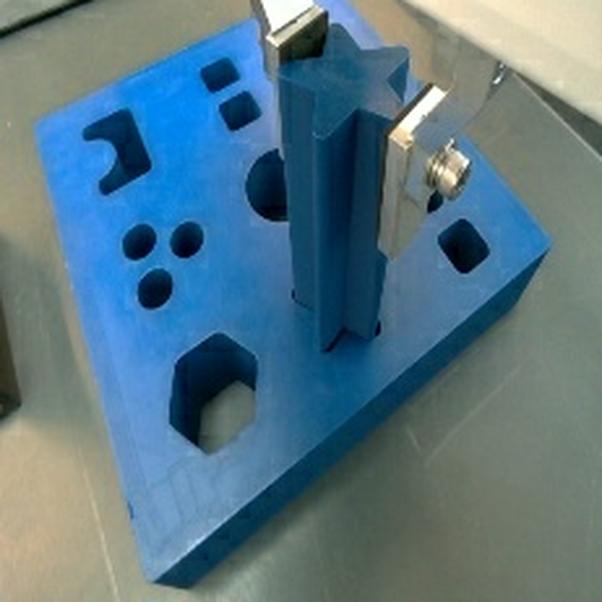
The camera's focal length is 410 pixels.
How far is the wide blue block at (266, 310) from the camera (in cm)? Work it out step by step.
Actual span ≈ 24.4 cm
Edges: (83, 99), (370, 429)
Apparent span = √((370 − 83)² + (429 − 99)²) = 437 px
Depth = focal length × actual span ÷ apparent span = 410 × 24.4 ÷ 437 = 22.9 cm
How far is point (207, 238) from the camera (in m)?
0.225
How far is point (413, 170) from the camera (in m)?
0.108
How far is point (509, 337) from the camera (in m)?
0.255
